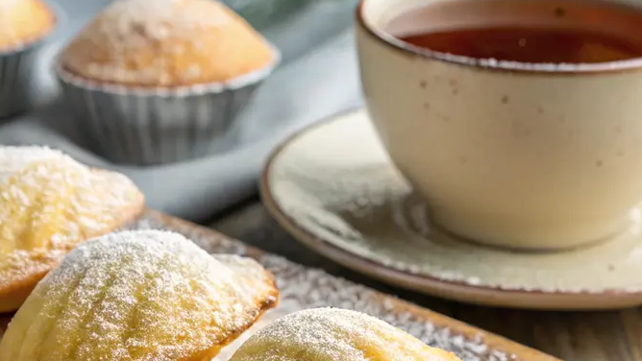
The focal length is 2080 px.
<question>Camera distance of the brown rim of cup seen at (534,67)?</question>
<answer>530 millimeters.</answer>
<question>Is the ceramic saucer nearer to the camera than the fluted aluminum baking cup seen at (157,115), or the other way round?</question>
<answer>The ceramic saucer.</answer>
